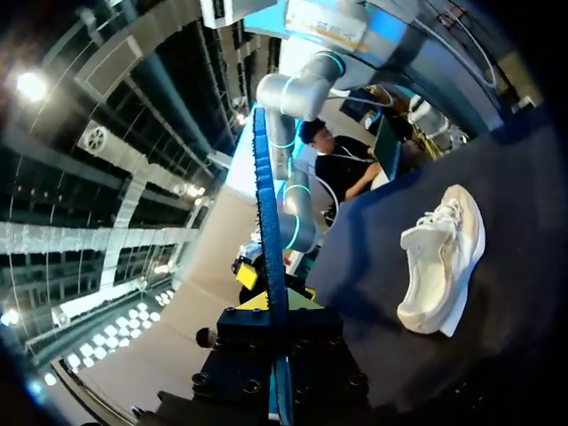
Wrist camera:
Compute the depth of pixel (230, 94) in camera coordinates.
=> Seen from the camera, pixel (230, 94) lies at a depth of 5.28 m.
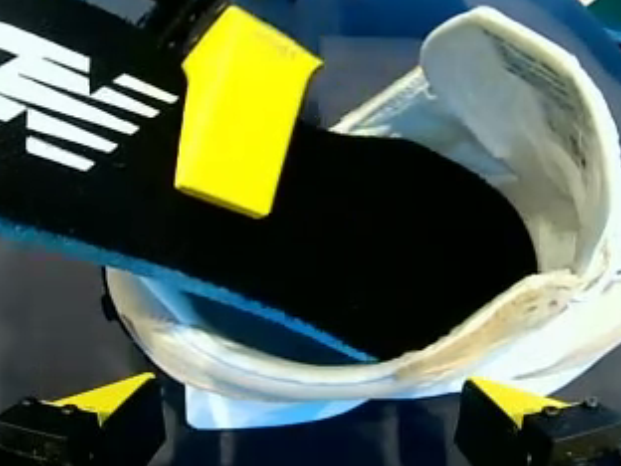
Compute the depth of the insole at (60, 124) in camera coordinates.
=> Seen from the camera, the insole at (60, 124) lies at a depth of 0.06 m.
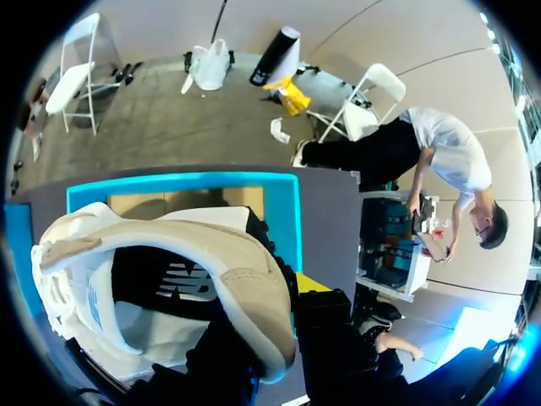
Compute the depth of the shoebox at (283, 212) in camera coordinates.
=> Seen from the camera, the shoebox at (283, 212) lies at a depth of 0.30 m.
